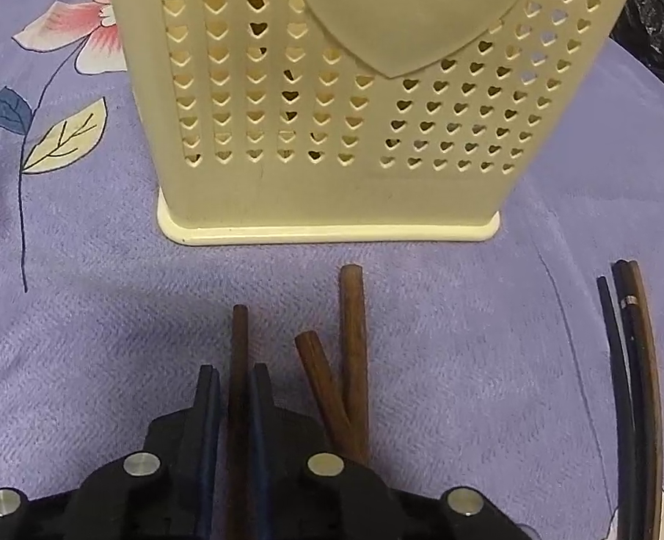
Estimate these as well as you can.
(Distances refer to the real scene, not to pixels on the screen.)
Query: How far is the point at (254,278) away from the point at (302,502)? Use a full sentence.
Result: The 3D distance between the point at (254,278) and the point at (302,502) comes to 0.084 metres.
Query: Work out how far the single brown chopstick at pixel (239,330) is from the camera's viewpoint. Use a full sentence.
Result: In this image, the depth of the single brown chopstick at pixel (239,330) is roughly 0.134 metres.
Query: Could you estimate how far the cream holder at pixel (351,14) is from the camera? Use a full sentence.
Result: Measured from the camera, the cream holder at pixel (351,14) is 0.086 metres away.
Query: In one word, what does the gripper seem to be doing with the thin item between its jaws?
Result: Grasping
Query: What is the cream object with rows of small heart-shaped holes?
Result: A perforated holder or basket
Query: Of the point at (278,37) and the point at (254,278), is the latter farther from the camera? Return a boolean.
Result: True
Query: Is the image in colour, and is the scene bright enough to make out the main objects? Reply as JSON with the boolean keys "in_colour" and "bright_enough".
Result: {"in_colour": true, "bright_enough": true}
